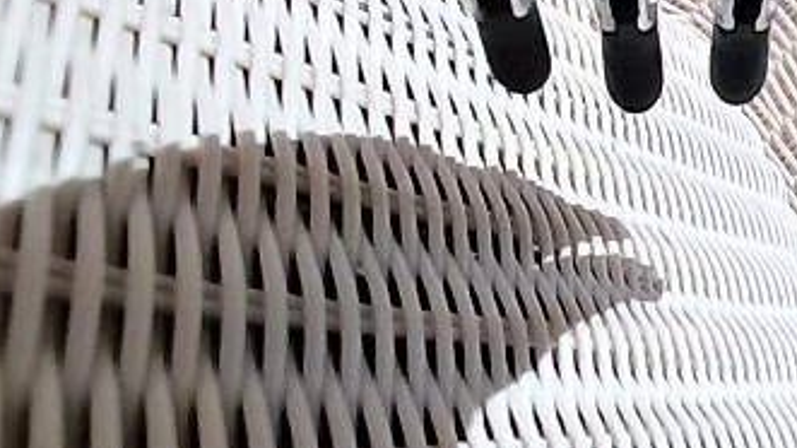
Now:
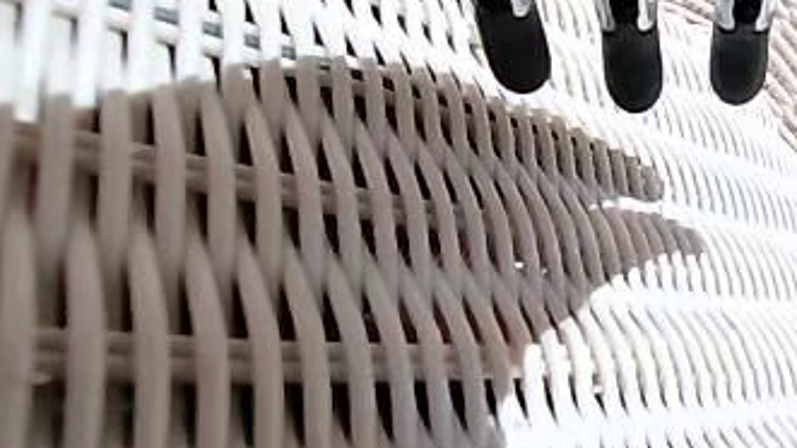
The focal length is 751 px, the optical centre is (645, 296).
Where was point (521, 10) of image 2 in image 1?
on the gripper
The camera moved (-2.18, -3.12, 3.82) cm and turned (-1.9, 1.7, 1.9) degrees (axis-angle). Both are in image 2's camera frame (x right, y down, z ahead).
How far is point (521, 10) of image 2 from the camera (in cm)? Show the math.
In image 1: it moves with the camera, so can't triangulate
Estimated depth ≈ 13.4 cm
